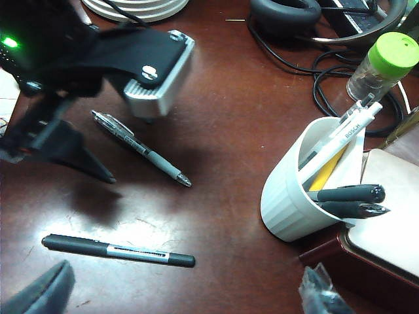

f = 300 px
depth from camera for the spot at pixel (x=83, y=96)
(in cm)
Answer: 22.9 cm.
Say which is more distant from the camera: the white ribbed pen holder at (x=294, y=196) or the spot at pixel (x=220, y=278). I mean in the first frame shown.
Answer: The spot at pixel (x=220, y=278), I'd say.
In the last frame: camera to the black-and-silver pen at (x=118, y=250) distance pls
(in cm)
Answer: Estimated at 27.5 cm.
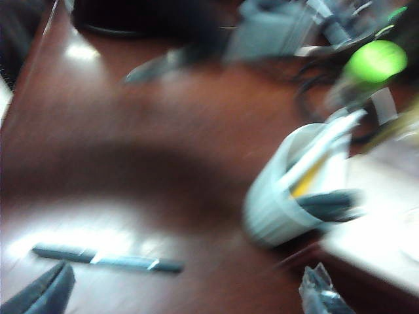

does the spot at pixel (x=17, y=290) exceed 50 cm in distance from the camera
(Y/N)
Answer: N
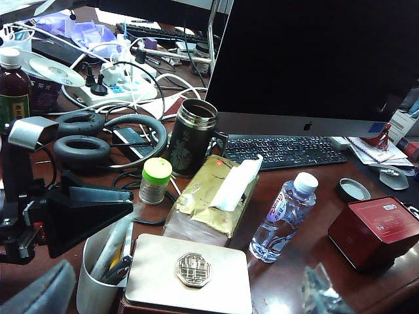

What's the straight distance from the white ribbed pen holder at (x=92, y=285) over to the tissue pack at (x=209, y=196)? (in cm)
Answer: Roughly 21.8 cm.
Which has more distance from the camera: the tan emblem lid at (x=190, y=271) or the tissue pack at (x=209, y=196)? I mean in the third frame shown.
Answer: It would be the tissue pack.
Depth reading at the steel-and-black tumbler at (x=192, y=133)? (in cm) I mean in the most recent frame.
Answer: The depth is 59.0 cm.
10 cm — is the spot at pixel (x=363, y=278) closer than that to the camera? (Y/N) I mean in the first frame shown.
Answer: N
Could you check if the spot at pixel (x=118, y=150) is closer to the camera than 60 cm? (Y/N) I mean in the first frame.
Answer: Y
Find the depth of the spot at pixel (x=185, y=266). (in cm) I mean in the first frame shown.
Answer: The depth is 27.7 cm.
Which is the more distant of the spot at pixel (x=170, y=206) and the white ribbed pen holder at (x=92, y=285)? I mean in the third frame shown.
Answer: Looks like the spot at pixel (x=170, y=206).
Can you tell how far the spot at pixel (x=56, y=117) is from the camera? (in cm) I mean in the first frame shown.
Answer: It's 21.0 cm away.
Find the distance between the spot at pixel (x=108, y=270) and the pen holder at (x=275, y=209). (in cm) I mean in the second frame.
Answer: Approximately 16.4 cm.
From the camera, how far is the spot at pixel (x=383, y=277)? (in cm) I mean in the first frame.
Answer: I'd say 22.6 cm.
